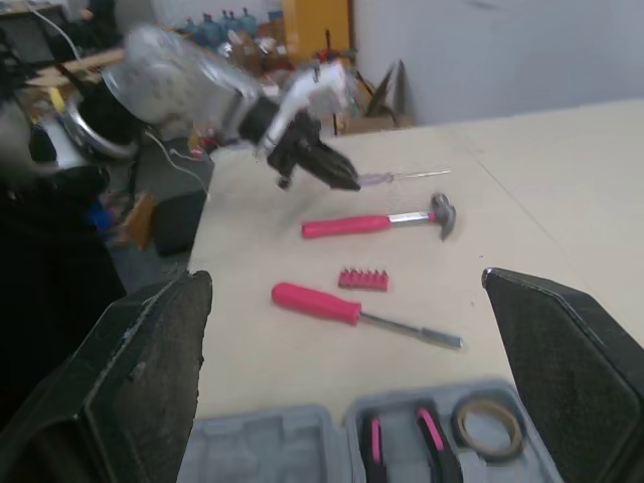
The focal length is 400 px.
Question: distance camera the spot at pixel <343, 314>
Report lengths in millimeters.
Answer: 344 mm

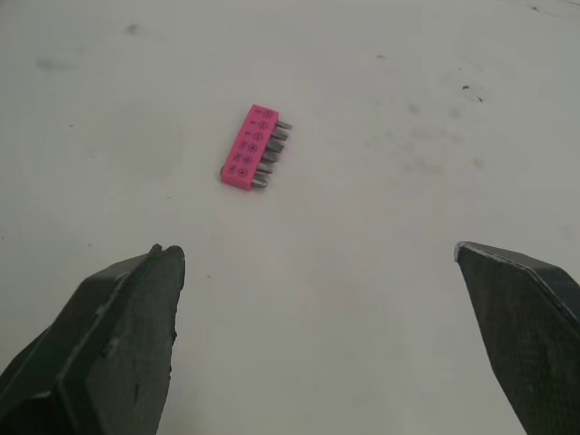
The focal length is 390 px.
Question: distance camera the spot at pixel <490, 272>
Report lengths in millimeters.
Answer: 84 mm

